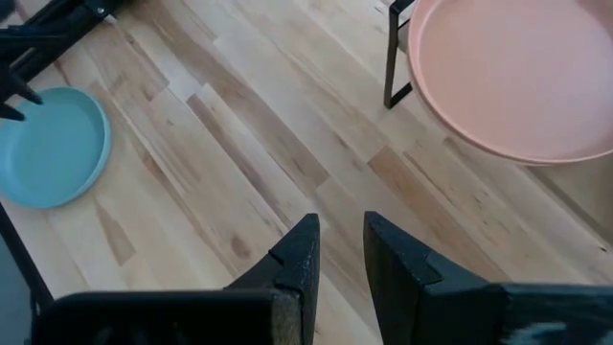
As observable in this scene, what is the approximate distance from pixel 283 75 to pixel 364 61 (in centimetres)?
11.7

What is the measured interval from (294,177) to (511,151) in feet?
0.846

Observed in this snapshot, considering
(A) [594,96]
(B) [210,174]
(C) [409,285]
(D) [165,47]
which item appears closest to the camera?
(C) [409,285]

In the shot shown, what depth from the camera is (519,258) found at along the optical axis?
1.187ft

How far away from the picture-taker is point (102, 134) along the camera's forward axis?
1.524 feet

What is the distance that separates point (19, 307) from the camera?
427mm

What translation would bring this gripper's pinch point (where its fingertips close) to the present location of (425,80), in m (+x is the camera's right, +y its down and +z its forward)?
(0.082, -0.094, 0.145)

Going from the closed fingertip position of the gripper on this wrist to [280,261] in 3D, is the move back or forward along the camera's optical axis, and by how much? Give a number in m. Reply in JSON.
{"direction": "back", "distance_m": 0.040}

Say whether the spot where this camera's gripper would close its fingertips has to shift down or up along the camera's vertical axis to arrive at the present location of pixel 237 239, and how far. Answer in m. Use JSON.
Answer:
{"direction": "down", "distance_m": 0.070}

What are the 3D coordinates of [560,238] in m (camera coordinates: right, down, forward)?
(0.290, 0.077, 0.360)

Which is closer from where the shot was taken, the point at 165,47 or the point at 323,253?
the point at 323,253

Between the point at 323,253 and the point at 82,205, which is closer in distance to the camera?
the point at 323,253

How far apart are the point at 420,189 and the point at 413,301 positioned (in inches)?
13.66

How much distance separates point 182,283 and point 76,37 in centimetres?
43.8

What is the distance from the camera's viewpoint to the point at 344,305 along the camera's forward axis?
378mm

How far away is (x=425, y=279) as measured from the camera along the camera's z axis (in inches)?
2.47

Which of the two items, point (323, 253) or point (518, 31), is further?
point (323, 253)

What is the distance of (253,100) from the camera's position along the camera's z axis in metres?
0.447

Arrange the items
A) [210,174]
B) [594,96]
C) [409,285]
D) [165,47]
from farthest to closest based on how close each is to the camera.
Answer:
[165,47] > [210,174] > [594,96] > [409,285]

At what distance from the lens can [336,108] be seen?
1.403ft

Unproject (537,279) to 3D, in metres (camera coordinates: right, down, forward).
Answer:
(0.259, 0.123, 0.355)

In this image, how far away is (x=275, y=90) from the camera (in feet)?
1.462

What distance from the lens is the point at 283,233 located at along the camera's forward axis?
1.329ft

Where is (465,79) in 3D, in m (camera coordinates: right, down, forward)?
(0.130, -0.079, 0.262)

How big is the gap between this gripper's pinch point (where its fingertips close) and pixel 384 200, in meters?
0.298

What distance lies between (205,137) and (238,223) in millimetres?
135

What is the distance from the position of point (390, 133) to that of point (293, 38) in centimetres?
20.1
